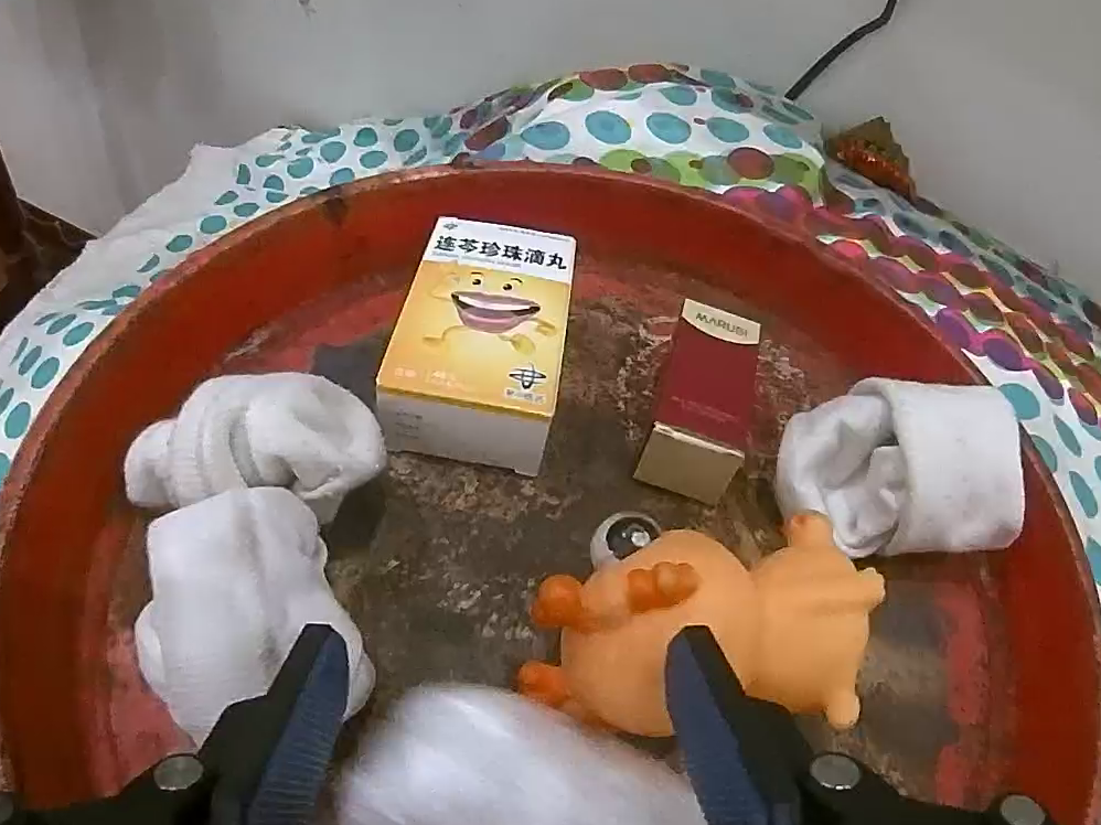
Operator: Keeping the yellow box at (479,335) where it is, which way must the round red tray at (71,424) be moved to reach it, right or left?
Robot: right
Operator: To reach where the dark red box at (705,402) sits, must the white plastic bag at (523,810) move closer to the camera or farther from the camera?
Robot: farther
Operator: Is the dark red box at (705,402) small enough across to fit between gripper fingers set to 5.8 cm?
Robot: Yes
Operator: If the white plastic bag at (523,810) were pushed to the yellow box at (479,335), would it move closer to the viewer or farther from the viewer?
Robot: farther
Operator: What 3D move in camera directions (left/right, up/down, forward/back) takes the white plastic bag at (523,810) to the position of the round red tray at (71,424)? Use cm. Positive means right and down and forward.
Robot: [-12.7, -7.9, 4.5]
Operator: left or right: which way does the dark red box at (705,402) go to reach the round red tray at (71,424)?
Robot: left
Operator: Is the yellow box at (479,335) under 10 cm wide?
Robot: Yes
